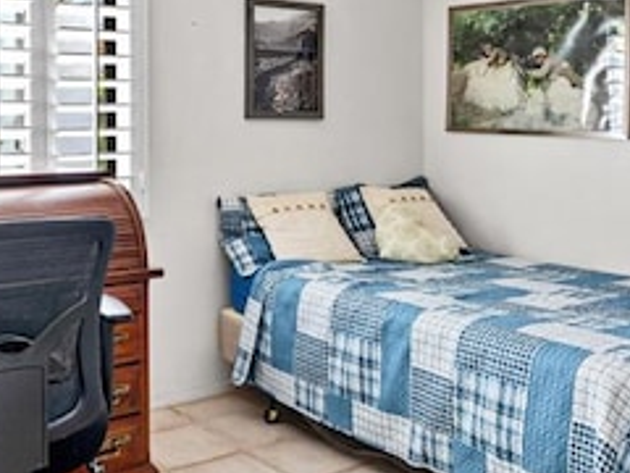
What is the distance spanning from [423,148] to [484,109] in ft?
1.55

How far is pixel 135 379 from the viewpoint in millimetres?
2915

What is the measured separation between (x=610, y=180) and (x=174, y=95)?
2.07 metres

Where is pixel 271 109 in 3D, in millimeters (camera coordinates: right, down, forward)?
(-228, -654, 4132)

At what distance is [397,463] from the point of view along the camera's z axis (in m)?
3.45

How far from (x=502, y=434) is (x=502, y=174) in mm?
1999

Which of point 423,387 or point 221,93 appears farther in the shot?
point 221,93

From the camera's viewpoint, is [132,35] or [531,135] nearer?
[132,35]

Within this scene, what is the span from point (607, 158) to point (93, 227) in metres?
2.83

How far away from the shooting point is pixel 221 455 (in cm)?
341

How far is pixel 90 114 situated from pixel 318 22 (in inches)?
58.2

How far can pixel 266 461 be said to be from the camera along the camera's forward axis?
3390 millimetres

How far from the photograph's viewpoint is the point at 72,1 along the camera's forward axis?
10.7ft

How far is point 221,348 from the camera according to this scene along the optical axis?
408cm

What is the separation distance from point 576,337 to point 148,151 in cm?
189

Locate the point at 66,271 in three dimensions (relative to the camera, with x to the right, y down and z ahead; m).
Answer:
(-0.63, 0.09, 2.01)

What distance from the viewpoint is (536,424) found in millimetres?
2715

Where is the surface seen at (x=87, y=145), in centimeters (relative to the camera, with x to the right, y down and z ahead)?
(-98, -39, 339)

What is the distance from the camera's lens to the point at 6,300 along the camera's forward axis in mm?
1929

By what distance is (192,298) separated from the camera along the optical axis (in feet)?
13.0

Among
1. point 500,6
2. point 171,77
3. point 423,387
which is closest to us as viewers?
point 423,387

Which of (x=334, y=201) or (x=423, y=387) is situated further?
(x=334, y=201)

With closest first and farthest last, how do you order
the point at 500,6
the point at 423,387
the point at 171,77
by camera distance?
1. the point at 423,387
2. the point at 171,77
3. the point at 500,6
